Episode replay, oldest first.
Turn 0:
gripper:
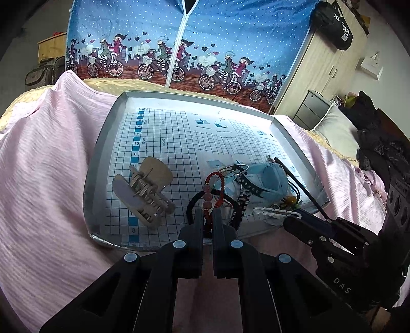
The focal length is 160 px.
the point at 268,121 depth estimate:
0.352 m.
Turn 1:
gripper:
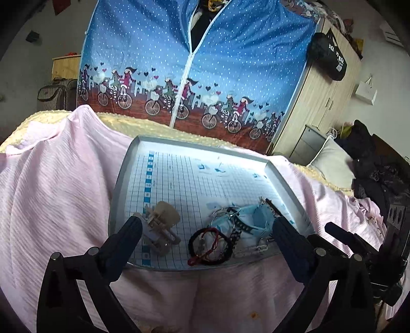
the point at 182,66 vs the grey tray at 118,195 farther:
The point at 182,66.
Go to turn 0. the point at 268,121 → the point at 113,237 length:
0.383 m.
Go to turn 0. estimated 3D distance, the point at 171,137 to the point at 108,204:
0.130 m.
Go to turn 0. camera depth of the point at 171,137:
0.224 m.
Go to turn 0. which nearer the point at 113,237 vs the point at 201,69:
The point at 113,237.
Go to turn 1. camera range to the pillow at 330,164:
0.704 m.
